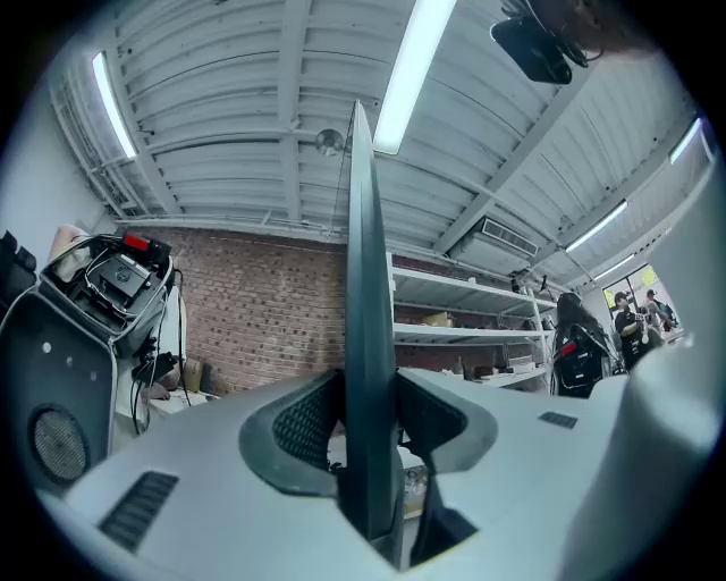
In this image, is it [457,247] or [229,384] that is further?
[457,247]

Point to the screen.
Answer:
[361,226]

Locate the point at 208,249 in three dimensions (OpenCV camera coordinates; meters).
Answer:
(-1.854, -0.463, 1.588)

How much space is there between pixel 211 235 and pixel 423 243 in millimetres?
2876

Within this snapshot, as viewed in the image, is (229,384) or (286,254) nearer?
(229,384)

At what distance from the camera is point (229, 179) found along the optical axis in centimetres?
148.4

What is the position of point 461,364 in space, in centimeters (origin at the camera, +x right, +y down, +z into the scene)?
(85.5, 68.1, 132.0)

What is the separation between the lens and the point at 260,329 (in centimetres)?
142.6

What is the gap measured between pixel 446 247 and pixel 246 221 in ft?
8.505

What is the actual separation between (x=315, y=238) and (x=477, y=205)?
6.212 ft

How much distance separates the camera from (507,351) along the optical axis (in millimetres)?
1849

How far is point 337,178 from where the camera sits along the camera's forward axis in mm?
1585

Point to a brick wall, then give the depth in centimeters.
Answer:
(262,305), 152.1 centimeters

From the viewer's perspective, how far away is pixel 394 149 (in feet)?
3.216

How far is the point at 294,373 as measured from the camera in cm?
134.4

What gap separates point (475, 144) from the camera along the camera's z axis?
3.619ft

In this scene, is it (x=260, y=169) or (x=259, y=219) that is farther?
(x=259, y=219)

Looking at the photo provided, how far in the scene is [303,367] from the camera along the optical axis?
1.386m

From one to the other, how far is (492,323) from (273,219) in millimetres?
3133
